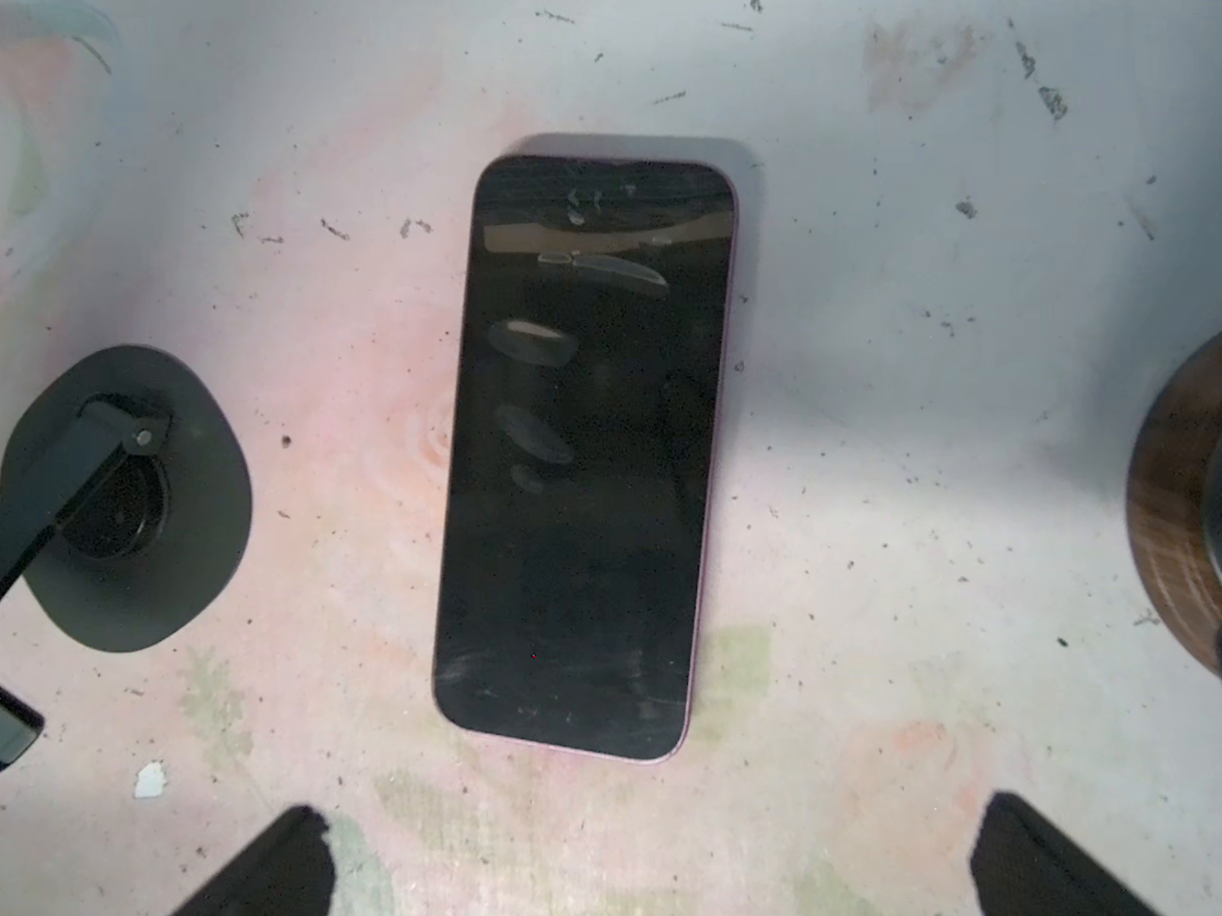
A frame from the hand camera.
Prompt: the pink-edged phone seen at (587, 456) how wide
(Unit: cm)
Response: About 7.0 cm.

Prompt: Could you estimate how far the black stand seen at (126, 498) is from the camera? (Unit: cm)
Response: About 19.7 cm.

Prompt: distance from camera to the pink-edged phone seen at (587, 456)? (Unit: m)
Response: About 0.177 m.

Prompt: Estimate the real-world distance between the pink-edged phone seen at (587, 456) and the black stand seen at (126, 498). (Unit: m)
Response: About 0.139 m.

